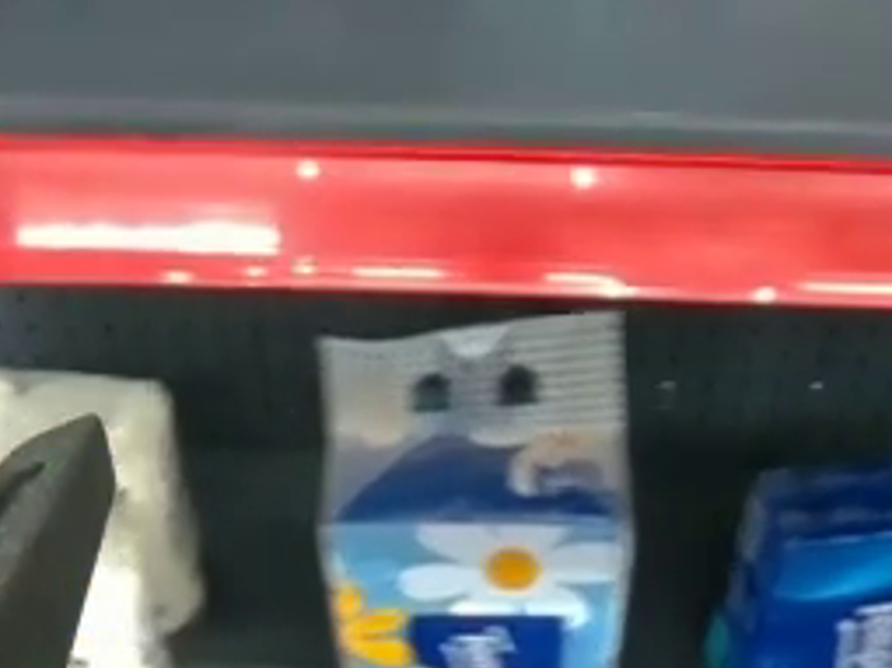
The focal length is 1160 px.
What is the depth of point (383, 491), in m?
0.514
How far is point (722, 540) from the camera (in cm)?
74.7
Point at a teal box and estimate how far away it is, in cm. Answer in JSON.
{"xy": [477, 414], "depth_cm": 52.1}
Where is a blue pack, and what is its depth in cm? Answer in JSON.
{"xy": [865, 578], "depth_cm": 58.6}
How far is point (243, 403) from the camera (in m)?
0.774
